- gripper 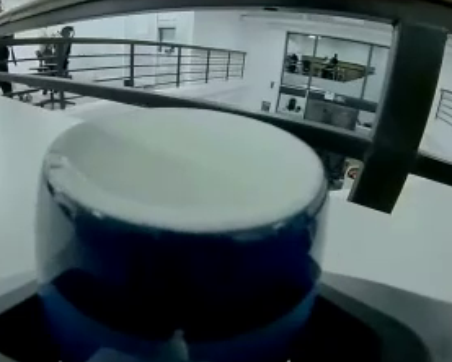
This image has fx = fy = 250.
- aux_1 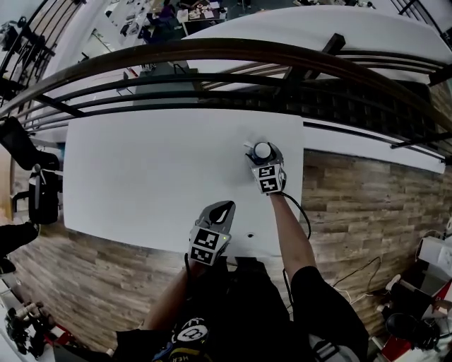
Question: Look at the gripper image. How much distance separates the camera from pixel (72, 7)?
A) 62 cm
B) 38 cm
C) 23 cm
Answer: B

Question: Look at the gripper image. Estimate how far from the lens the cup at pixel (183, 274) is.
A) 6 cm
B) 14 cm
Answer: A

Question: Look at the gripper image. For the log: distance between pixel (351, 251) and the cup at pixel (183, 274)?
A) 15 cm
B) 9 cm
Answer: A

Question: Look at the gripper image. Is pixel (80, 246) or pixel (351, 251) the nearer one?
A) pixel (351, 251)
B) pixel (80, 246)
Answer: B

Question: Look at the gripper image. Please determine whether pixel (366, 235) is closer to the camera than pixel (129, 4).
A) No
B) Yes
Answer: B

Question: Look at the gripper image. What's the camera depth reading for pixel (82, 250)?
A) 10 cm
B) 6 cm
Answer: B

